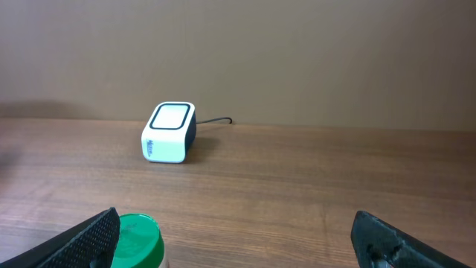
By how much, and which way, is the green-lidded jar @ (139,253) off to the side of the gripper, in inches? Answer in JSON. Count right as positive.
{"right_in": -3.2}
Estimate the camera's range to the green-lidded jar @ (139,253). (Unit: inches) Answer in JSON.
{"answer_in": 8.0}
